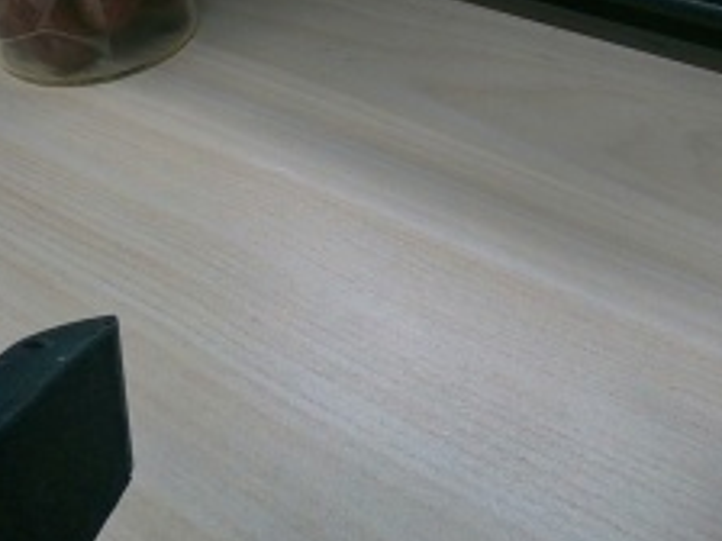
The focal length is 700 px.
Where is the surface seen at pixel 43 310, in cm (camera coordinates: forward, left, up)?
(15.4, 6.9, -0.9)

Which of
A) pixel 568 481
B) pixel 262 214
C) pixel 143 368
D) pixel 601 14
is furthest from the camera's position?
pixel 601 14

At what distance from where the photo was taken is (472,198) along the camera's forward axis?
0.563 feet

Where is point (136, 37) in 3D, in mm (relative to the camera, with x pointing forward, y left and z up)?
(211, 66, 69)

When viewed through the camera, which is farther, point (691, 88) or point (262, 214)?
point (691, 88)

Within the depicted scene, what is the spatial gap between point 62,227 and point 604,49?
163 millimetres

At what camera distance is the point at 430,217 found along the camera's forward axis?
0.168m

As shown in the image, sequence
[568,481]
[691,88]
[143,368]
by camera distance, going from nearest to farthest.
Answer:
[568,481]
[143,368]
[691,88]

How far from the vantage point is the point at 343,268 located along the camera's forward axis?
15.8cm

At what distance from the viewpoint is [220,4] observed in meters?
0.244

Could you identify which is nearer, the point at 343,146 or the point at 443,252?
the point at 443,252

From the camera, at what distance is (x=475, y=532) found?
0.116 m

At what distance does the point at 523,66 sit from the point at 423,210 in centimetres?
7.0

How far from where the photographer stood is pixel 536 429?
128mm

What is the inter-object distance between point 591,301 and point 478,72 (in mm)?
91

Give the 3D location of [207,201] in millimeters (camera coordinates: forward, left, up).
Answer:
(176, 38, 17)

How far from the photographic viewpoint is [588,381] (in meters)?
0.134

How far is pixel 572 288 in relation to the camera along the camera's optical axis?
15.0cm

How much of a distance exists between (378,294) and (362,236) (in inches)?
0.71

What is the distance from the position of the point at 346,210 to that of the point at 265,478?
7.1 centimetres

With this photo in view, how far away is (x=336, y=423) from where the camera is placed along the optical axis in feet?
0.431

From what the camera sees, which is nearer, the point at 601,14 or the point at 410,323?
the point at 410,323

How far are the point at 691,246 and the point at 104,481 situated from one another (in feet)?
0.440
